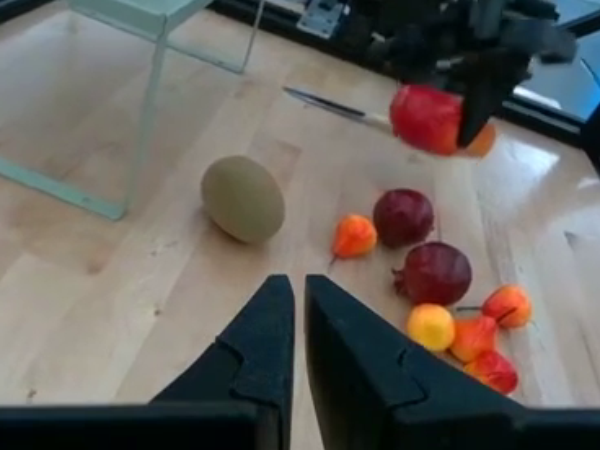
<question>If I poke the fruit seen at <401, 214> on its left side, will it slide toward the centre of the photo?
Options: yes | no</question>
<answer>no</answer>
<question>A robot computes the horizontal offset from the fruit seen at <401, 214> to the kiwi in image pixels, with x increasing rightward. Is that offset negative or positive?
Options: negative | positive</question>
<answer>negative</answer>
